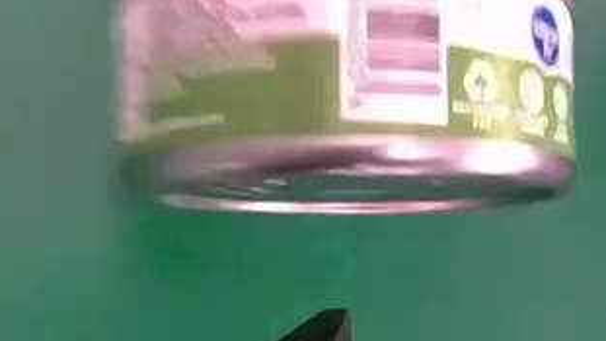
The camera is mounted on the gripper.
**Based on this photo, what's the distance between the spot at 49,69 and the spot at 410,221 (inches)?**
I get 3.7 in.

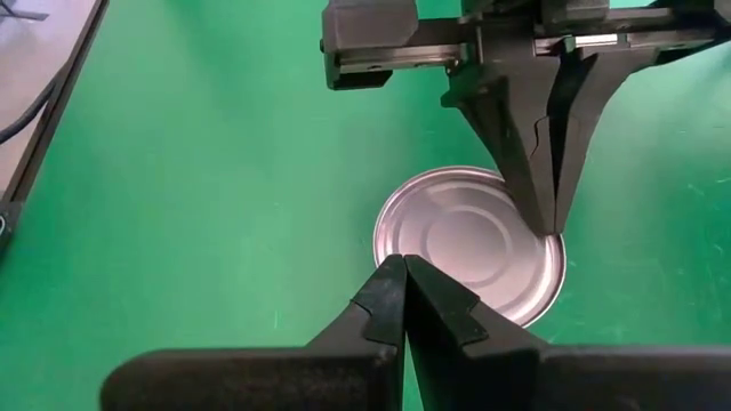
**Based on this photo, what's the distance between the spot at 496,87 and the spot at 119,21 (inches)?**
I get 14.7 in.

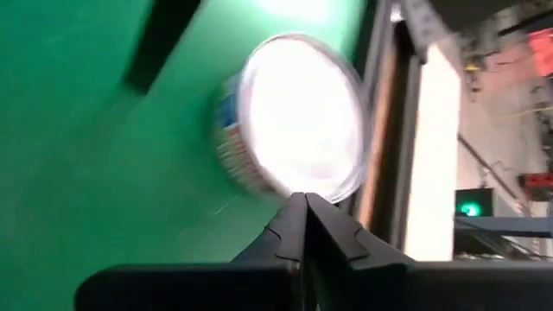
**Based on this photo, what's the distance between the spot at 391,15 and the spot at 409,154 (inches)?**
I get 5.5 in.

